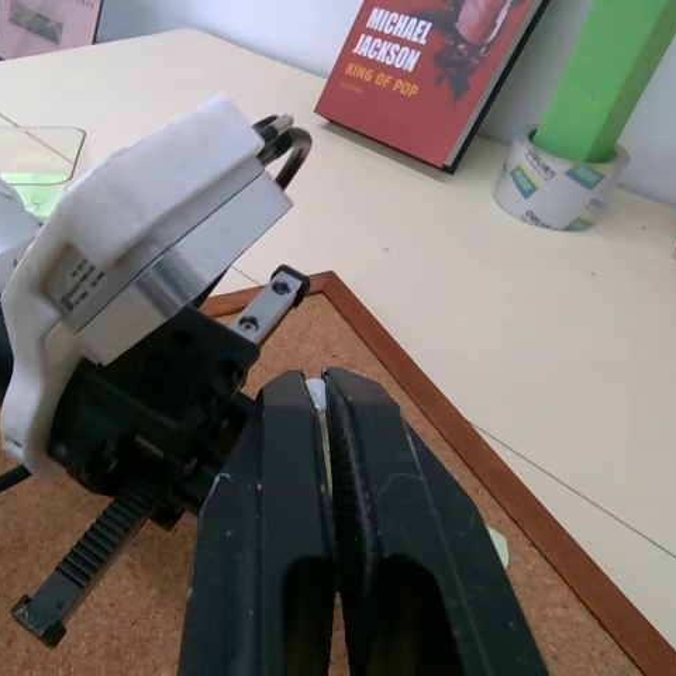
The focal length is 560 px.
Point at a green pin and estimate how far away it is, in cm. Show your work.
Pixel: (626, 38)
Edge pixels: (574, 52), (644, 88)
Size in the image = sqrt((644 - 574)^2 + (88 - 52)^2) = 79 px
Real size: about 6.0 cm
Depth = focal length * real size / size in the image = 560 * 6.0 / 79 = 42.5 cm
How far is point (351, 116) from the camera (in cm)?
56.6
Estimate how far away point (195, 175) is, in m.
0.093
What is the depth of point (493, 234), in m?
0.454
